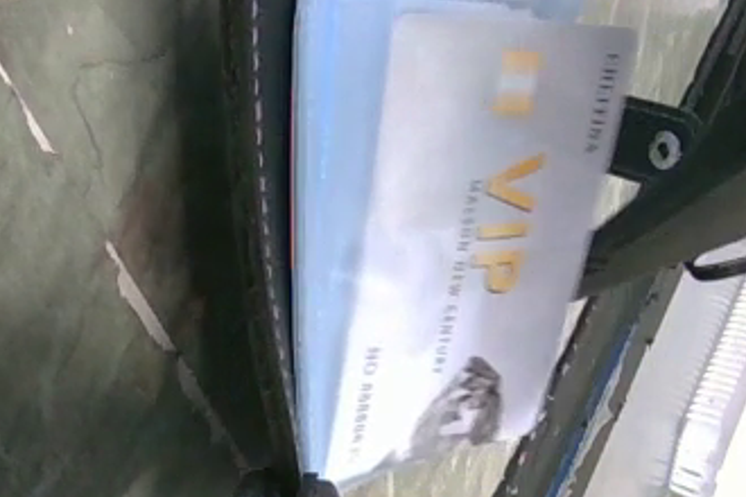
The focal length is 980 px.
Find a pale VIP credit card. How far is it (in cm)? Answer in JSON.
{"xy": [502, 84], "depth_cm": 16.0}
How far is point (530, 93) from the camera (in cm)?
16.4
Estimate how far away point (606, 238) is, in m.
0.19
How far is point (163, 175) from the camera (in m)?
0.14
